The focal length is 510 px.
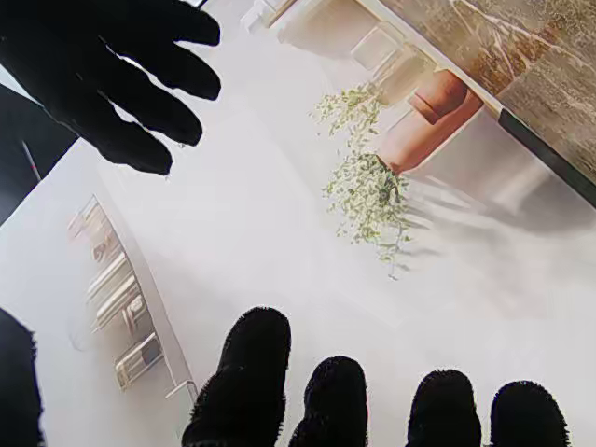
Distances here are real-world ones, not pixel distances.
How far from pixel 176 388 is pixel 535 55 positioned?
0.728 metres

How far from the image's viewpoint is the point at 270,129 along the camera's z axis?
950 mm

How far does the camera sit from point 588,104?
0.409 meters

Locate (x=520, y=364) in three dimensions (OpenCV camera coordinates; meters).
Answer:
(0.267, 0.170, 0.605)

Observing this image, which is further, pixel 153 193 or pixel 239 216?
pixel 153 193

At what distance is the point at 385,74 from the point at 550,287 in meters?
0.424

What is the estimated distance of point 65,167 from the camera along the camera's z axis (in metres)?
1.271

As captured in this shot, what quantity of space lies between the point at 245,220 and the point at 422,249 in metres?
0.330

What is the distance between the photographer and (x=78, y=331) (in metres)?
1.054

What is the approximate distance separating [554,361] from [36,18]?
0.602 meters

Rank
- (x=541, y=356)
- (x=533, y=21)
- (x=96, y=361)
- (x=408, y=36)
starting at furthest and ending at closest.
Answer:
(x=96, y=361) > (x=408, y=36) > (x=541, y=356) > (x=533, y=21)

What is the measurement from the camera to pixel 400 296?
2.342ft

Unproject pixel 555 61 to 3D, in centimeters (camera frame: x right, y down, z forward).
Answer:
(19.6, -12.2, 40.9)

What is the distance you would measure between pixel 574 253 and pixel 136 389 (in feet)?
2.455

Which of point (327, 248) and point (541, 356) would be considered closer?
point (541, 356)

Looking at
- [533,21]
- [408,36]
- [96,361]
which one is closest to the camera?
[533,21]

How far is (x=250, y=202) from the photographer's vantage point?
0.918m

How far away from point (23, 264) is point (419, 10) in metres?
1.072

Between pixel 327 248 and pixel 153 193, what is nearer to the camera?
pixel 327 248

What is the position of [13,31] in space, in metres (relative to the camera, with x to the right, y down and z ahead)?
(-0.127, -0.085, 0.232)

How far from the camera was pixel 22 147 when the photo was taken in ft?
12.589

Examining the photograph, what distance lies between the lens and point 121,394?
36.67 inches

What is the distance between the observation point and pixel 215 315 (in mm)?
877
